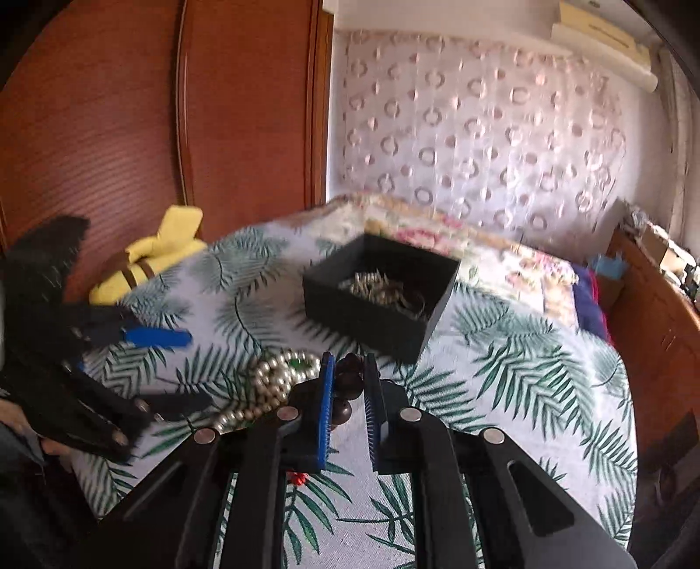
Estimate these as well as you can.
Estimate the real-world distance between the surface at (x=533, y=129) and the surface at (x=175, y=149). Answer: 205.5 centimeters
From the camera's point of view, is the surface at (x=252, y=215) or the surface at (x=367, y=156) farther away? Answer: the surface at (x=367, y=156)
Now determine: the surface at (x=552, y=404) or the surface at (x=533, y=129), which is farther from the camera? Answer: the surface at (x=533, y=129)
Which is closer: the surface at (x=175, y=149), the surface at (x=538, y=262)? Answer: the surface at (x=175, y=149)
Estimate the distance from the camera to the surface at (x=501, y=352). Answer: 25.3 centimeters
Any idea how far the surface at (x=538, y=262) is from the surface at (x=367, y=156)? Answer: 158.5 centimeters
